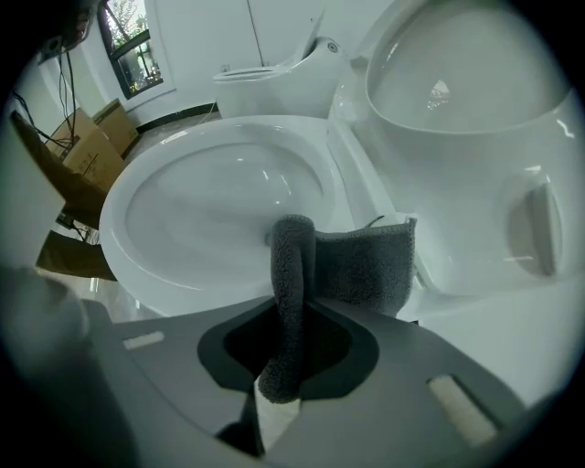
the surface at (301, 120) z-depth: 24.3cm
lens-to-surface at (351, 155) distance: 14.4cm
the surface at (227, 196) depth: 31.6cm
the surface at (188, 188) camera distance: 26.4cm
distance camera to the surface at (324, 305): 8.2cm
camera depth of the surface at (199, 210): 28.9cm
